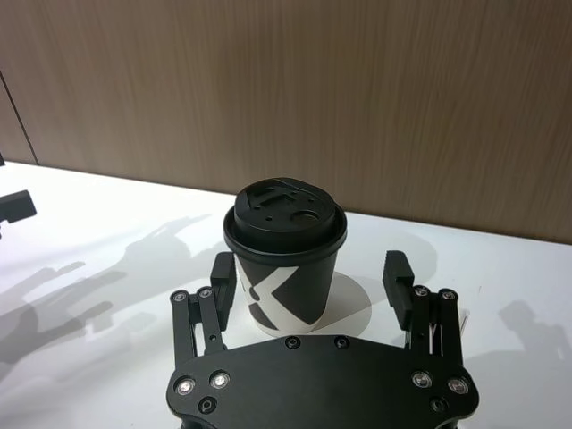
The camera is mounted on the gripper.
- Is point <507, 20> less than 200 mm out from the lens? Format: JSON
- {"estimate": false}
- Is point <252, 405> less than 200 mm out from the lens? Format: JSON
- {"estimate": true}
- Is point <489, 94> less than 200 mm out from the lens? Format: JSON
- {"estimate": false}
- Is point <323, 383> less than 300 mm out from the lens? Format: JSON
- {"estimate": true}
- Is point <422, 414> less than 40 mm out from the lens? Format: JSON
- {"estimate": false}
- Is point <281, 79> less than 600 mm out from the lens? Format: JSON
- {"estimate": true}
